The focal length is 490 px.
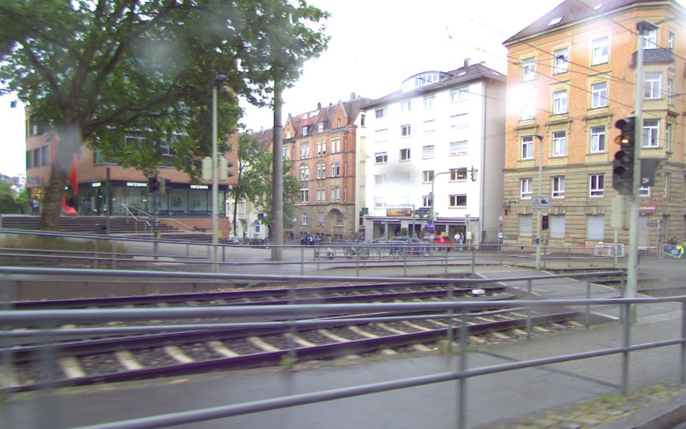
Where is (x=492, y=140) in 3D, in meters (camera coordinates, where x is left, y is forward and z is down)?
(-15.80, 54.26, -7.60)

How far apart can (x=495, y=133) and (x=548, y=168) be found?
929 centimetres

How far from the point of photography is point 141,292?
9.46 meters

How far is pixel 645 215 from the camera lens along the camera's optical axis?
39410mm

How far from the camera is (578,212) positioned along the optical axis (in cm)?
4469

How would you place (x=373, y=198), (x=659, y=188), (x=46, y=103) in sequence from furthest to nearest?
(x=373, y=198) > (x=659, y=188) > (x=46, y=103)

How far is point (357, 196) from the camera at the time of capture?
69.3 meters

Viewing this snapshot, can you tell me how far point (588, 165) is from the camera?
44122 millimetres

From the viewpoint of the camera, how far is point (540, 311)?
1130 centimetres

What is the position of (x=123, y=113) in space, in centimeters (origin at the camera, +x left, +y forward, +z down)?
(964, 2089, -424)

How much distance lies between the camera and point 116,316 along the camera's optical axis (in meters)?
7.65

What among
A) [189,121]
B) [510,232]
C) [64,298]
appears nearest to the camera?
[64,298]

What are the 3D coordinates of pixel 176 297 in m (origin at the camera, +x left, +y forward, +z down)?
(3.49, 9.98, 1.67)

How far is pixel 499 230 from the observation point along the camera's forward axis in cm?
5097

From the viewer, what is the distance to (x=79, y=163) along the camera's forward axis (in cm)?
4057

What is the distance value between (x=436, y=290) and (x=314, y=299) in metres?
3.97

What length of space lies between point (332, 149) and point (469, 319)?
2410 inches

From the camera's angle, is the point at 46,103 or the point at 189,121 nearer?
the point at 46,103

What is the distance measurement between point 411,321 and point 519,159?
43452 mm

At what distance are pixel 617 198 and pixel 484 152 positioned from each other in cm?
4535

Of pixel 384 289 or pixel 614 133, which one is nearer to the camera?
pixel 614 133

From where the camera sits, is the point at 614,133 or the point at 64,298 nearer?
the point at 64,298

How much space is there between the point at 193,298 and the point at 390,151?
5393cm
